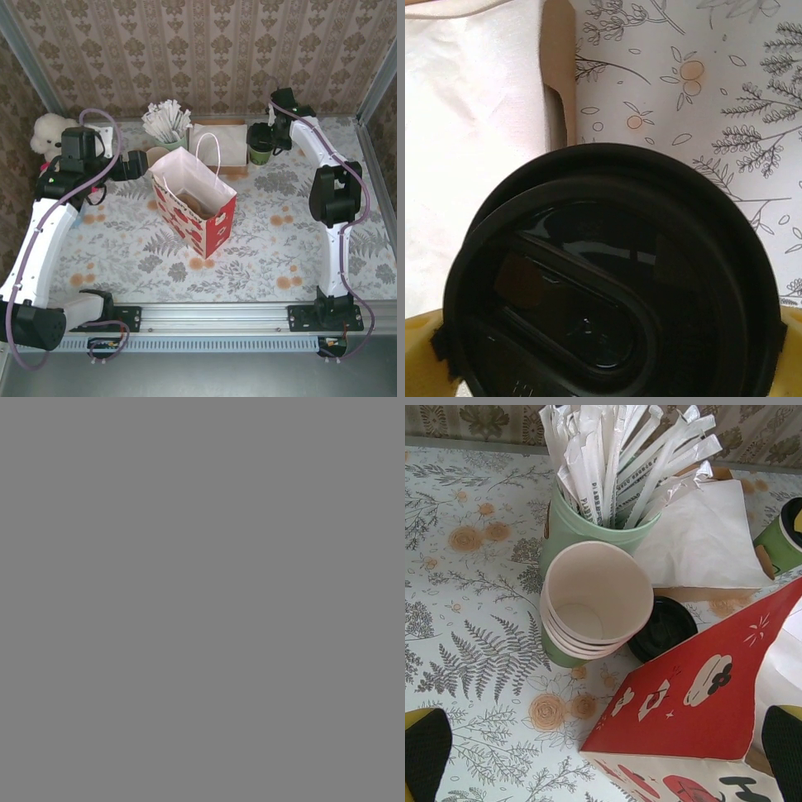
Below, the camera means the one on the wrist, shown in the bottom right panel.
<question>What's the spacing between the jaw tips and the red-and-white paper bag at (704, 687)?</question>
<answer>10.8cm</answer>
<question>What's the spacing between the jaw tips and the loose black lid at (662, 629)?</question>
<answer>32.8cm</answer>
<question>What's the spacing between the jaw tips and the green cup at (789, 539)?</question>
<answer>43.0cm</answer>
